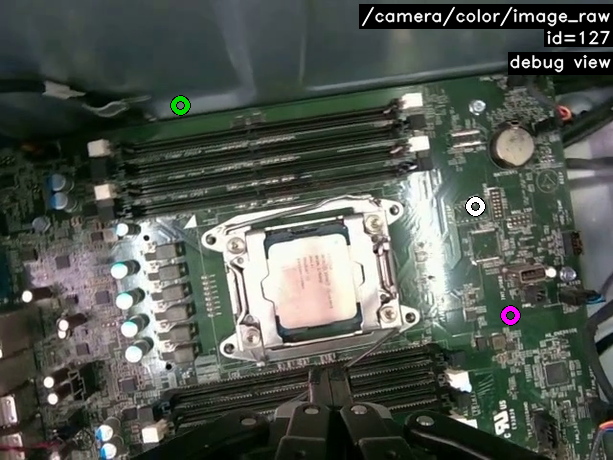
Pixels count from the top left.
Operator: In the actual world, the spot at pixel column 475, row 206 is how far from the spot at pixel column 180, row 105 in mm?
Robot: ~159 mm
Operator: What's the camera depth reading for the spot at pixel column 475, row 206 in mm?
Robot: ~200 mm
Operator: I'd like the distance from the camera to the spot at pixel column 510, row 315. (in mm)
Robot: ~201 mm
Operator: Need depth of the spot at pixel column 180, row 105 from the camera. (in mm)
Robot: ~186 mm
